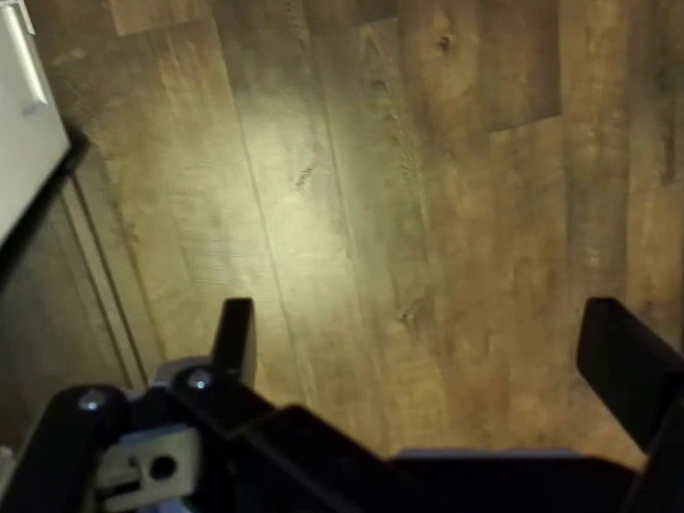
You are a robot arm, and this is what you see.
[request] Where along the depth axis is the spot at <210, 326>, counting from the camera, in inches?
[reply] about 43.7in
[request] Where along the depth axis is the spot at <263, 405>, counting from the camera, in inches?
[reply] about 4.2in
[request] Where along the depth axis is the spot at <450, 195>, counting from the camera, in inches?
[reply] about 45.9in
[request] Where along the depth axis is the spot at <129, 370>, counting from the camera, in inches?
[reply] about 29.5in
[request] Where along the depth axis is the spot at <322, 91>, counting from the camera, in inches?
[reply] about 40.5in
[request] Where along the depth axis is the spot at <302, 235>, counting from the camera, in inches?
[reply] about 43.5in
